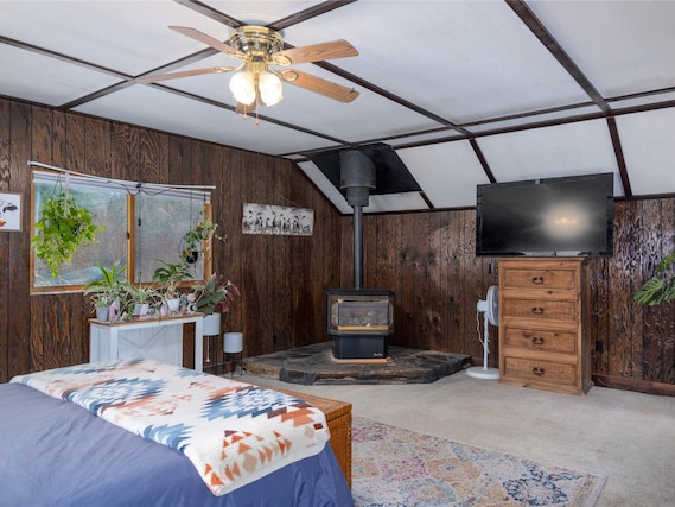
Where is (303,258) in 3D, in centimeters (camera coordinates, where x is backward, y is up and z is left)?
(-589, -6, 40)

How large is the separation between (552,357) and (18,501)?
4078mm

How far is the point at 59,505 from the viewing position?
49.1 inches

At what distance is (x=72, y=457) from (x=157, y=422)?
0.27 meters

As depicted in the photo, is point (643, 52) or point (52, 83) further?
point (52, 83)

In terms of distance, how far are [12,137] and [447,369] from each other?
413cm

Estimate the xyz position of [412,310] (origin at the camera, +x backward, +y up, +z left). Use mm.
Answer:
(-5892, -664, -872)

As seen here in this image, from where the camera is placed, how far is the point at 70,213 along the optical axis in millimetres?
3789

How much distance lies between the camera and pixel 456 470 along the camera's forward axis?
9.11ft

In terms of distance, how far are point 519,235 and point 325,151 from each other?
2.07m

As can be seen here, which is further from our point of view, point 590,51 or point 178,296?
point 178,296

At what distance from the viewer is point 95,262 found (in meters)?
4.11

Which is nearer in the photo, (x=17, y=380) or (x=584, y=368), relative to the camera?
(x=17, y=380)

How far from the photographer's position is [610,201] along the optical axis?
13.7ft

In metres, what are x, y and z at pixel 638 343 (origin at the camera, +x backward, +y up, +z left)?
(-4.41, -0.79, -2.66)

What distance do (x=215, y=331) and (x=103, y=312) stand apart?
3.36ft

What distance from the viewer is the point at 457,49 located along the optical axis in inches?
104

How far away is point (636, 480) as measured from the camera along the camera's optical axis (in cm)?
264

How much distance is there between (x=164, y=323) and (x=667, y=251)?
13.9 ft

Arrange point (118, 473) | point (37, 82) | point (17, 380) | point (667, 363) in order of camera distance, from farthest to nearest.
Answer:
1. point (667, 363)
2. point (37, 82)
3. point (17, 380)
4. point (118, 473)

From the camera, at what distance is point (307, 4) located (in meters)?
2.20

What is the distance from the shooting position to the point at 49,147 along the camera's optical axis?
12.6ft

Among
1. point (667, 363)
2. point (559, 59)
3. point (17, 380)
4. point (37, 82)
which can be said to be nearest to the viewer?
point (17, 380)
